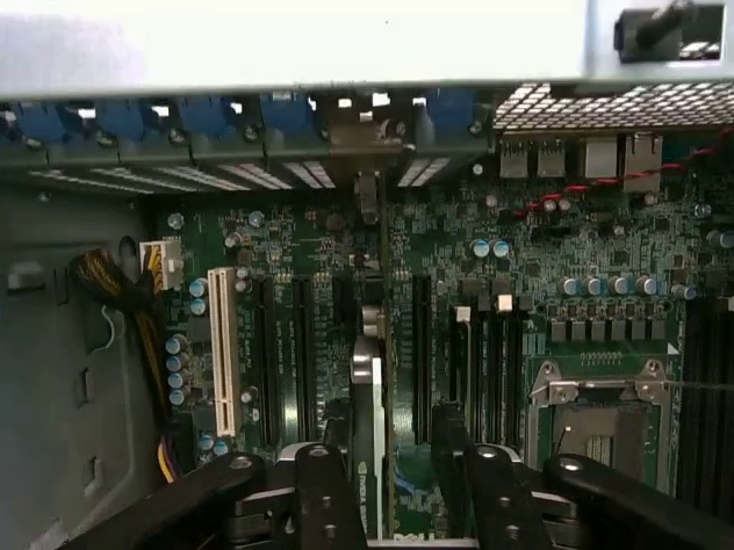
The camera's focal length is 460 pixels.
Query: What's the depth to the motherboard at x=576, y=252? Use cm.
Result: ~23.6 cm
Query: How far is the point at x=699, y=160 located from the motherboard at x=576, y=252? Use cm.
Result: ~7.7 cm
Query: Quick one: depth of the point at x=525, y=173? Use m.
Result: ~0.217 m
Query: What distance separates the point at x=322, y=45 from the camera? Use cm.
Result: ~8.4 cm
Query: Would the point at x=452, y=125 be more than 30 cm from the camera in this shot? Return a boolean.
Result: false
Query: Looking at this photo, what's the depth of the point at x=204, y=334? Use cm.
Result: ~23.6 cm
